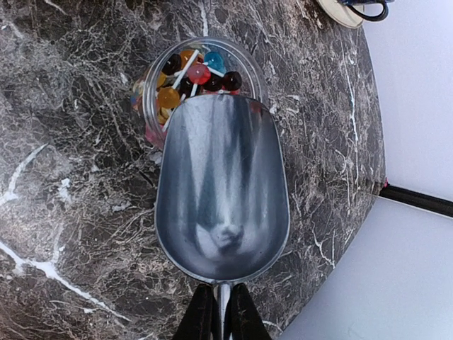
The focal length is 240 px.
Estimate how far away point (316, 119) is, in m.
0.31
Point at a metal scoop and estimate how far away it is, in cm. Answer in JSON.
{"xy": [222, 212], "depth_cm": 9.8}
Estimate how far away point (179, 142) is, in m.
0.10
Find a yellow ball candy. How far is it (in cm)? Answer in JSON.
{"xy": [168, 95], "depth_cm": 14.1}
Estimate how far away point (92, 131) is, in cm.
15.9
